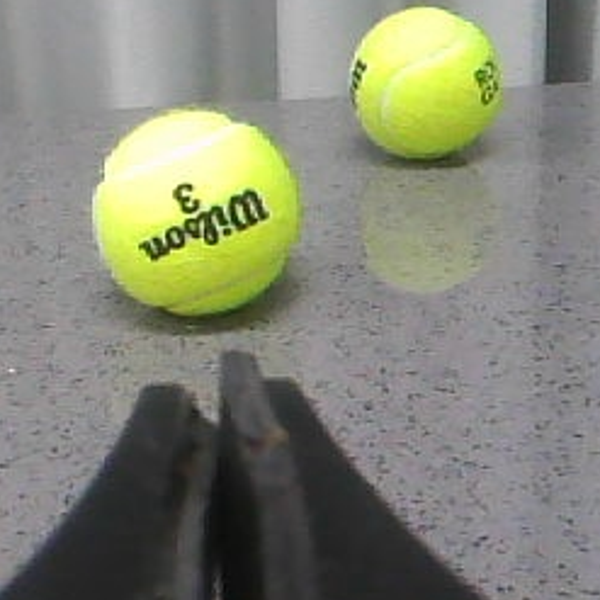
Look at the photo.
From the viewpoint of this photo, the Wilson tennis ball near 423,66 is 51.0 centimeters away.
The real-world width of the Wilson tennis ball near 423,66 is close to 6.4 centimeters.
